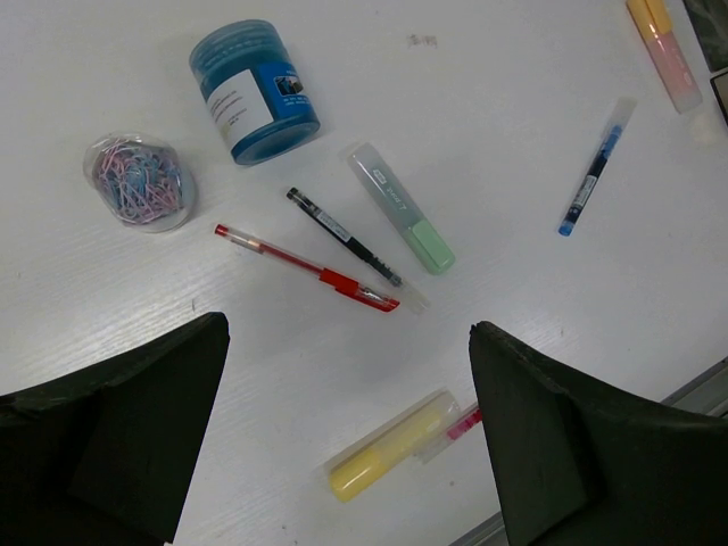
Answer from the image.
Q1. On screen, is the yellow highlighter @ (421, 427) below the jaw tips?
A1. yes

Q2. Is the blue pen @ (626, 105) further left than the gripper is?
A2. no

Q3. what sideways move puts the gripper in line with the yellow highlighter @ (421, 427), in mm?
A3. right 51

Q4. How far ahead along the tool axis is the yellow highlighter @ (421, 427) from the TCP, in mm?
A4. 52

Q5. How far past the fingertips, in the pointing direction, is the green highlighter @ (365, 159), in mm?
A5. 208

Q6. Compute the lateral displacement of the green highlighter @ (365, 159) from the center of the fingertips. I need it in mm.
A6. right 5

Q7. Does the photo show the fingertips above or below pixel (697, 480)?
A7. above

